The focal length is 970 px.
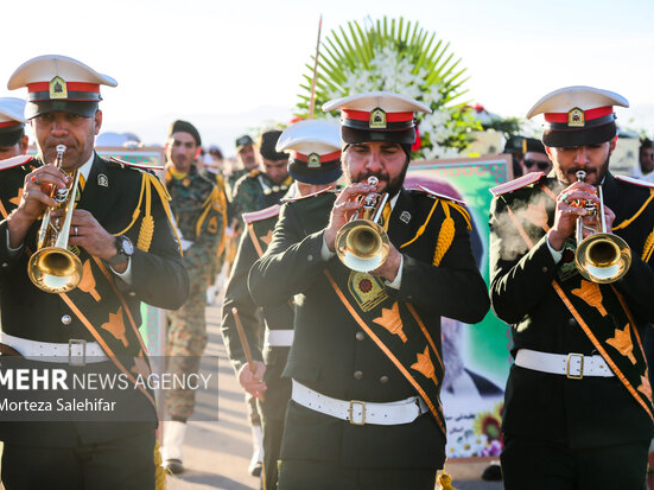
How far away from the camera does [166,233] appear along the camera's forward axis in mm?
4216

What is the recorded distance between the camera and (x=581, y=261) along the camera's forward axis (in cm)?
376

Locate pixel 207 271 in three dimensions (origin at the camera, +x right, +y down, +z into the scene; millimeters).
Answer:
(-1104, 240, 8972)

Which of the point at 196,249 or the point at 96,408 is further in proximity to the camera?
the point at 196,249

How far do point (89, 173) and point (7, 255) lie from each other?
0.54 metres

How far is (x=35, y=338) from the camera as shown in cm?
389

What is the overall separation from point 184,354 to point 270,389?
3.09 m

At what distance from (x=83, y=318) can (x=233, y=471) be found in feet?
12.8

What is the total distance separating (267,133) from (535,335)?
4719 millimetres

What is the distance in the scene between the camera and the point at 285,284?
12.4ft

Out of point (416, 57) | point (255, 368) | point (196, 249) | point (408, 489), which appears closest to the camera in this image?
point (408, 489)

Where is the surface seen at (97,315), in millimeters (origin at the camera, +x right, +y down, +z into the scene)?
(-930, 284, 3955)

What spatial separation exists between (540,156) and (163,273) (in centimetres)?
504

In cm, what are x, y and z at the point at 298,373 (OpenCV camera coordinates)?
(-11, 50, 382)

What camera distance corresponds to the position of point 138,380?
13.4ft

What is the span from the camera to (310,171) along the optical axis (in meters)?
5.62

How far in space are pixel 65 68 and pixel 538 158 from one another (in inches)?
205

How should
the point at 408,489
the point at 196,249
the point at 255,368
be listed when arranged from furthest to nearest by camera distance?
the point at 196,249 → the point at 255,368 → the point at 408,489

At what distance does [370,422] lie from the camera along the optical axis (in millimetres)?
3710

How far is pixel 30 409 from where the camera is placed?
385 cm

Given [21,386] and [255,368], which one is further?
[255,368]

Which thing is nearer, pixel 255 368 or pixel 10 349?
pixel 10 349

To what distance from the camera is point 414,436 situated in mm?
3724
